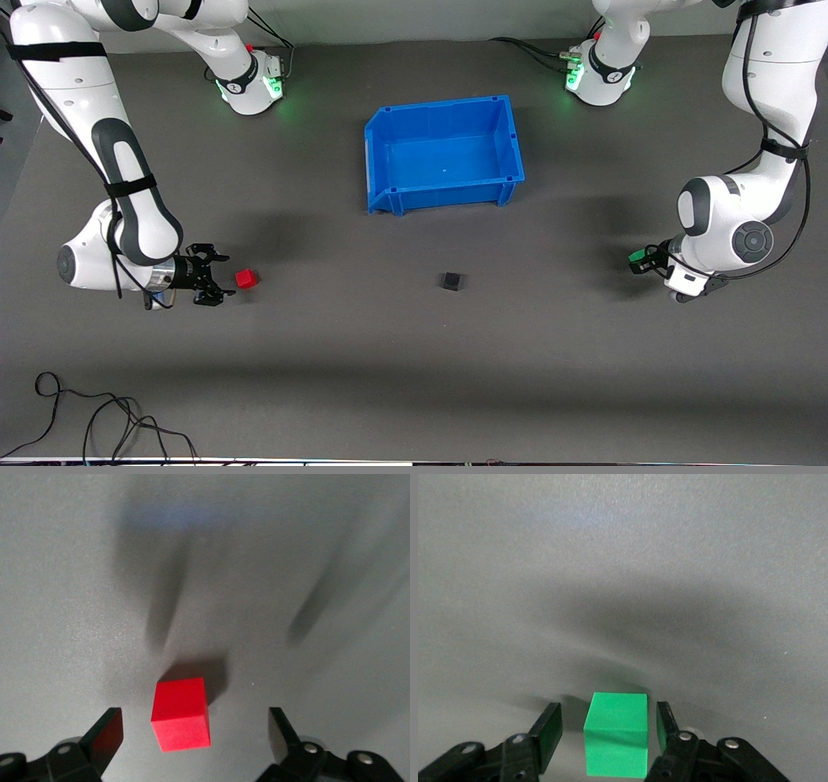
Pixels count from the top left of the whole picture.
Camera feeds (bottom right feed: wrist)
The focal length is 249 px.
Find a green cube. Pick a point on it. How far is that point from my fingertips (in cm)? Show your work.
Where the fingertips would meet: pixel (609, 724), depth ≈ 16.4 cm
Green cube: pixel (617, 742), depth ≈ 13.1 cm
Ahead = object depth - fingertip depth = 13.1 - 16.4 = -3.3 cm
Right of the fingertips ≈ 0.6 cm
Down from the fingertips ≈ -0.3 cm
Distance = √(ahead² + right² + down²) = √((-3.3)² + 0.6² + (-0.3)²) = 3.4 cm
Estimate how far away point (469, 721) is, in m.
0.168
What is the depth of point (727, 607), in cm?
13.5
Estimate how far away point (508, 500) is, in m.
0.123
